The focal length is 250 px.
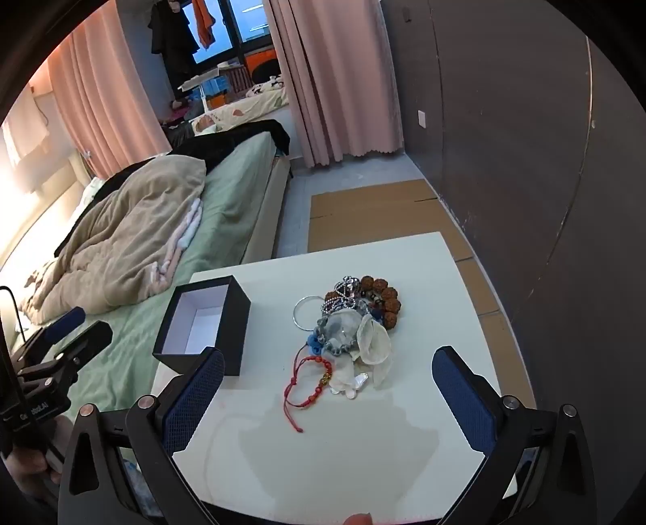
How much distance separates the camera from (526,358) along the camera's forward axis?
0.527m

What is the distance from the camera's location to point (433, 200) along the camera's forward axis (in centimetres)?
112.8

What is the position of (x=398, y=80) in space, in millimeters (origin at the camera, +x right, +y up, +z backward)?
(453, 1248, -1161)

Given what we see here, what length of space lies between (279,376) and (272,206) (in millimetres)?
903

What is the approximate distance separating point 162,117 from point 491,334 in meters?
2.856

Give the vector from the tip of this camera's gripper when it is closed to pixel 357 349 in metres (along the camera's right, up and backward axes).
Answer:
(0.030, -0.036, -0.110)

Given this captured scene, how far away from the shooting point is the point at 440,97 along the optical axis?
0.759 m

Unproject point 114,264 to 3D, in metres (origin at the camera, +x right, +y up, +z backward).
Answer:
(-0.476, 0.029, -0.405)

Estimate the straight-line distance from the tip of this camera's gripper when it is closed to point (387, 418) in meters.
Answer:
0.135

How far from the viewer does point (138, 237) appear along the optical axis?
1.542ft

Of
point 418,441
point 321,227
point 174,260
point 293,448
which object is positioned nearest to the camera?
point 418,441

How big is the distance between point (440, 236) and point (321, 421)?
0.294 meters

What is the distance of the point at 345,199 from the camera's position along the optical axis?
4.229 feet

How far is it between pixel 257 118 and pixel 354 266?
1571mm

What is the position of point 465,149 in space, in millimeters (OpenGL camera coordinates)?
(514, 475, -730)

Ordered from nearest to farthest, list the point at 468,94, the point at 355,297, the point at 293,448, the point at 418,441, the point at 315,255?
the point at 418,441, the point at 293,448, the point at 355,297, the point at 315,255, the point at 468,94

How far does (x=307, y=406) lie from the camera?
0.753 feet

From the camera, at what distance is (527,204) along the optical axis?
46.6 centimetres

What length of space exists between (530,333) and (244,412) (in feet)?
2.367

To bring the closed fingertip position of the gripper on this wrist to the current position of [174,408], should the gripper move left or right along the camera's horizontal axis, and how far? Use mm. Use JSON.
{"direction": "left", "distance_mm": 50}

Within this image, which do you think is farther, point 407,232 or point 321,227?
point 321,227

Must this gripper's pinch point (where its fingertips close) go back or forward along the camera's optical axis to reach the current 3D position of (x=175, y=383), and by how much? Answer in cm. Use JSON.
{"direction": "back", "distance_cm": 5.7}

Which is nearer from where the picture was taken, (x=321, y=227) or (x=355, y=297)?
(x=355, y=297)

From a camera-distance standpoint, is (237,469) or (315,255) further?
(315,255)

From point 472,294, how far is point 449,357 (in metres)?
0.789

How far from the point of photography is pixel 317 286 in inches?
13.23

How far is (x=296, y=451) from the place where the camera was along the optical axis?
0.199 meters
